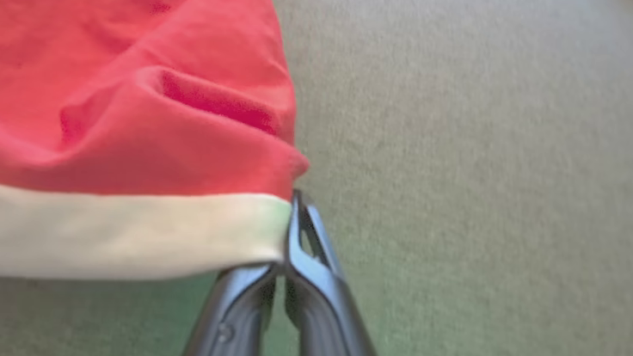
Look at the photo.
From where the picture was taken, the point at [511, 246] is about 0.180 metres away.
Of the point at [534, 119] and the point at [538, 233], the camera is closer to the point at [538, 233].
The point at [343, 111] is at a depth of 0.186 metres.
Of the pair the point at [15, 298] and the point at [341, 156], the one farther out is the point at [341, 156].
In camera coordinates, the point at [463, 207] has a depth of 0.182 metres.
